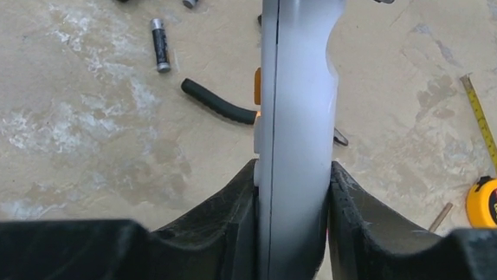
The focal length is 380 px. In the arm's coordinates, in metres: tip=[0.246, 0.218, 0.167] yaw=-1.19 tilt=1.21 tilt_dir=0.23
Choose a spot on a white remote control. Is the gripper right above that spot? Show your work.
White remote control: at (295, 116)
Where the gripper would land: (226, 208)
Error right in the image: about -0.018 m, after correcting for the viewing angle (in raw pixels, the point is right of the landing spot)
Error up in the image: about 0.004 m
Image right, in the arm's axes = (cos(yaw), sin(yaw)) = (cos(-1.19), sin(-1.19)) = (0.372, -0.928)
Image up, in the arm's axes = (-sin(yaw), cos(yaw)) = (0.928, 0.372)
Move = error right * image right + error up * image up = -0.018 * (0.372, -0.928) + 0.004 * (0.928, 0.372) = (-0.003, 0.018) m
Target = tip + move = (0.246, 0.218) + (-0.003, 0.018) = (0.243, 0.236) m
Distance to move = sqrt((-0.003)^2 + 0.018^2) = 0.018 m
Lined up (within 0.02 m)? 0.018 < 0.02, so yes
